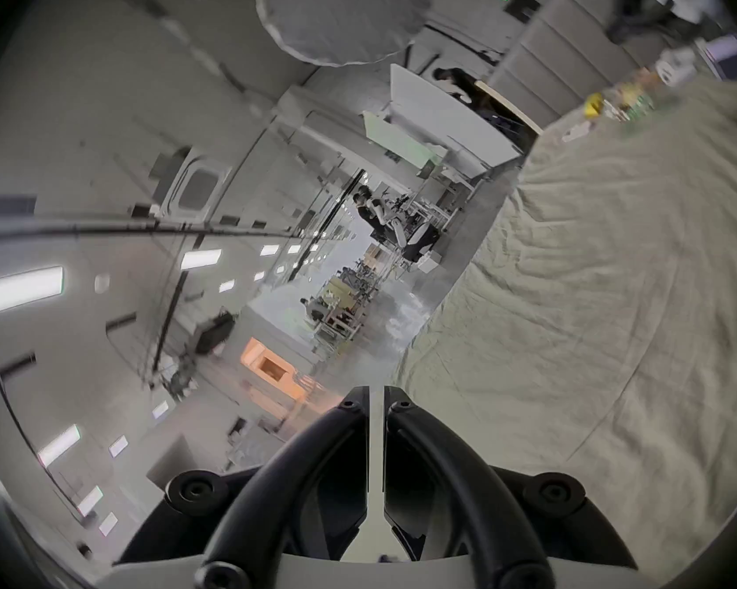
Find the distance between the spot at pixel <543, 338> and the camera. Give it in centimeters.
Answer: I'd estimate 39 centimeters.
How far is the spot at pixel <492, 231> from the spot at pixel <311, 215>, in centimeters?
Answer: It comes to 722 centimeters.
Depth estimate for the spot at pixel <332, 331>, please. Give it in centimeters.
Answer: Maybe 643 centimeters.
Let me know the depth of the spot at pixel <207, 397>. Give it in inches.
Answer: Looks like 242 inches.
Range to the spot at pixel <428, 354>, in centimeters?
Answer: Looks like 81 centimeters.
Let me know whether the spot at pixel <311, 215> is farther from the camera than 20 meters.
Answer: no
